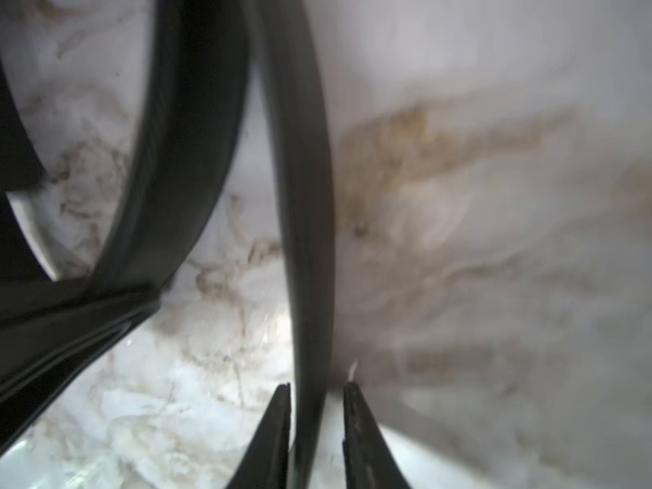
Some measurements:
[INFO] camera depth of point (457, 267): 7.9 centimetres.
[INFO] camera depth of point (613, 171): 6.5 centimetres.
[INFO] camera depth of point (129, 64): 10.3 centimetres.
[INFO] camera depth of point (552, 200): 6.9 centimetres.
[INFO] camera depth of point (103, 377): 14.4 centimetres.
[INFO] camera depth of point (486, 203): 7.4 centimetres.
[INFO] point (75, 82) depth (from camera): 11.4 centimetres.
